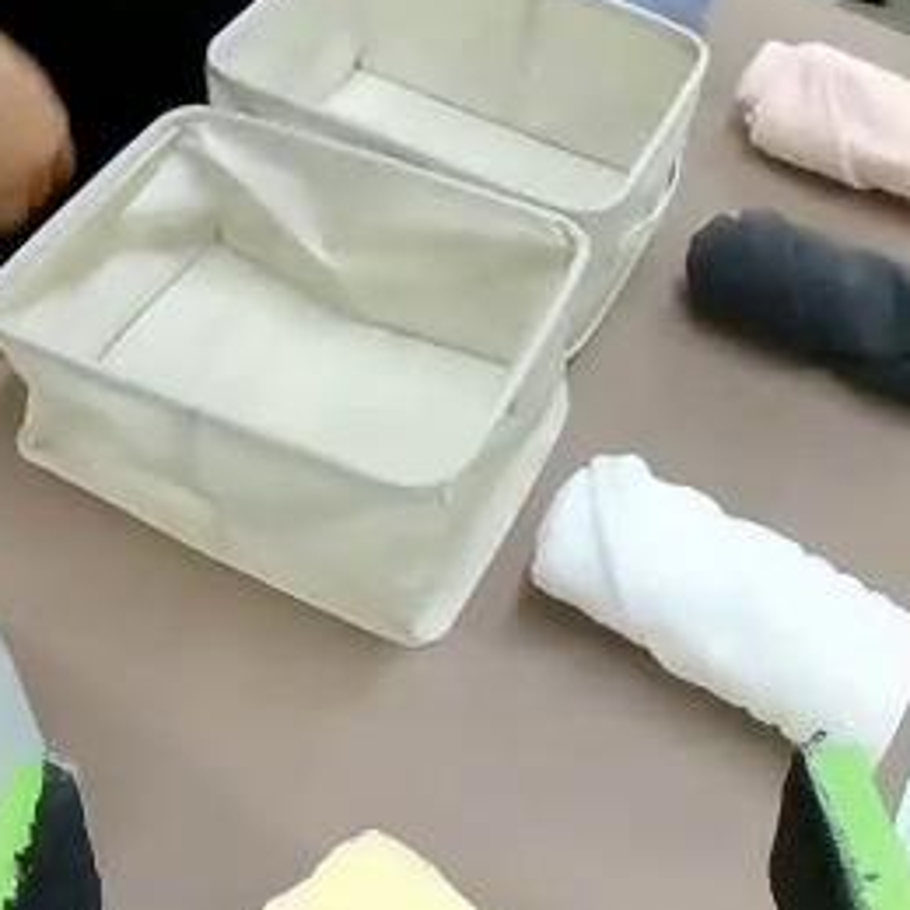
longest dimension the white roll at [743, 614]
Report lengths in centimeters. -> Looks like 21.6 centimeters.
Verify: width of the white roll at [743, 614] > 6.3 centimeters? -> Yes.
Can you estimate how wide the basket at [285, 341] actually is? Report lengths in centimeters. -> About 31.9 centimeters, judging by the image.
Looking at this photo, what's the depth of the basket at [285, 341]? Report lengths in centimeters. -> Depth: 79.2 centimeters.
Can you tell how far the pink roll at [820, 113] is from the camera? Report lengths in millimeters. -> It's roughly 903 millimeters from the lens.
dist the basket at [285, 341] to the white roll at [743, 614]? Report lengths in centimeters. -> Just about 33.4 centimeters.
